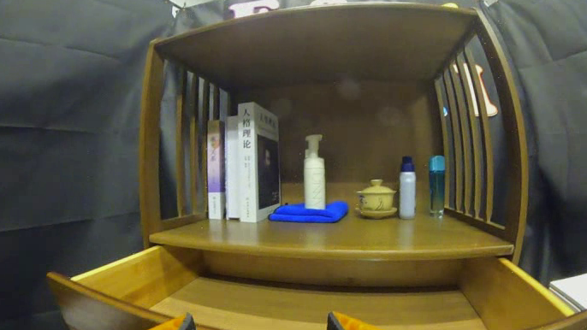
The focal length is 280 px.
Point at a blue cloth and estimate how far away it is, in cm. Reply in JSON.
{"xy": [287, 213], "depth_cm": 54.2}
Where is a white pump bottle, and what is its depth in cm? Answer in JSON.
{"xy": [314, 162], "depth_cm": 56.1}
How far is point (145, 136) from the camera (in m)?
0.401
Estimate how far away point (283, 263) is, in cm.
45.7
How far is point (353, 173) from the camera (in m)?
0.626
